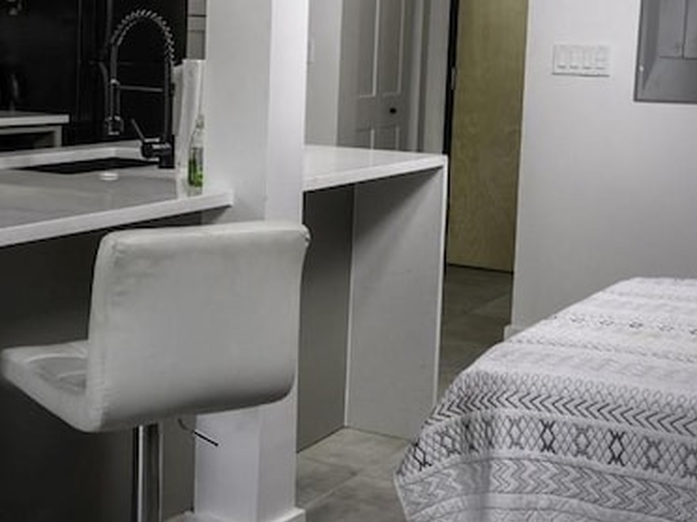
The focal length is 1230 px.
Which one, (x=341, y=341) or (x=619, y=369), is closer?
(x=619, y=369)

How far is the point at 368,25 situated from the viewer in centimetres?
690

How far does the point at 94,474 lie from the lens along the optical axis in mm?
2960

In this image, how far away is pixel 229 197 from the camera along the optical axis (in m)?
2.92

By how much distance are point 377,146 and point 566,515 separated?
4.59 m

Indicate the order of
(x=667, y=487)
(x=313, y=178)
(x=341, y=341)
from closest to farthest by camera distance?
(x=667, y=487) → (x=313, y=178) → (x=341, y=341)

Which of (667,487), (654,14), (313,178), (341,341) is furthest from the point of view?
(654,14)

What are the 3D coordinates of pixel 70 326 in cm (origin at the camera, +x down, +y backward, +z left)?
(16, -286, 65)

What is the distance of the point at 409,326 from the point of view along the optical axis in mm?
4168

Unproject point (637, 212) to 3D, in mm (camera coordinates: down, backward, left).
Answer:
(-206, -5196, -1134)

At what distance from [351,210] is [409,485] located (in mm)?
1395

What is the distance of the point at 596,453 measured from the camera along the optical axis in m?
2.77

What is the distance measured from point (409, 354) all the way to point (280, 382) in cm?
177

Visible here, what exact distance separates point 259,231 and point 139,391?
38 centimetres

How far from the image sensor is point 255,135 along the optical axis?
2888 mm

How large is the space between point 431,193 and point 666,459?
1606 mm

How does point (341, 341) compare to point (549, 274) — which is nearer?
point (341, 341)

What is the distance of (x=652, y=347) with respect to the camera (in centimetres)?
315

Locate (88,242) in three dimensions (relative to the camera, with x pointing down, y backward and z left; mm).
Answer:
(-42, -2886, 617)

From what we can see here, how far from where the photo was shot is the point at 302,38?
2959 millimetres

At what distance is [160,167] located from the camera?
3434 mm

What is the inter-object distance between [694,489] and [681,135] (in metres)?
2.62

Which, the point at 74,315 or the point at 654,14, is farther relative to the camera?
the point at 654,14
